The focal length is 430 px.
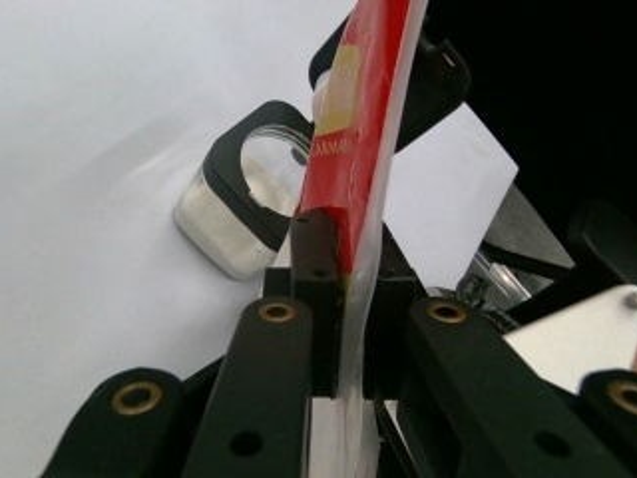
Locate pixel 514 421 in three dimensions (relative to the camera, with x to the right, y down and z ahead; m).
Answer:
(0.023, 0.022, 0.053)

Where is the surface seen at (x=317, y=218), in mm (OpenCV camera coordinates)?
(0, -6, 120)

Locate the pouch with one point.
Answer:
(373, 110)

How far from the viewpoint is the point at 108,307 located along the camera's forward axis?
0.788ft

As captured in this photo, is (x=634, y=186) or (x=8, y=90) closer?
(x=8, y=90)

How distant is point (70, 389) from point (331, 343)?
0.196 metres

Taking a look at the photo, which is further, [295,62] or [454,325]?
[295,62]

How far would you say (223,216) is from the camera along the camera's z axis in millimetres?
236

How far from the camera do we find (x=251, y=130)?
231mm

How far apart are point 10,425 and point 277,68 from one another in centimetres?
31.2

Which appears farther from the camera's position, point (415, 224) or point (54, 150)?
point (415, 224)

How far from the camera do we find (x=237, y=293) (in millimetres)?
285

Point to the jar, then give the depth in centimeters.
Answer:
(231, 214), 23.0 centimeters

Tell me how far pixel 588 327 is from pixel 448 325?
8.8cm

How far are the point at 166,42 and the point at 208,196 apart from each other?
0.161 m

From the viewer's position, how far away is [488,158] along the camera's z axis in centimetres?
48.5

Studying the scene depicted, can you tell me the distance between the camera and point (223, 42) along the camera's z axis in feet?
1.129

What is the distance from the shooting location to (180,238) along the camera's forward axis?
10.85 inches

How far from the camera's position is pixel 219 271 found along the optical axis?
0.283m
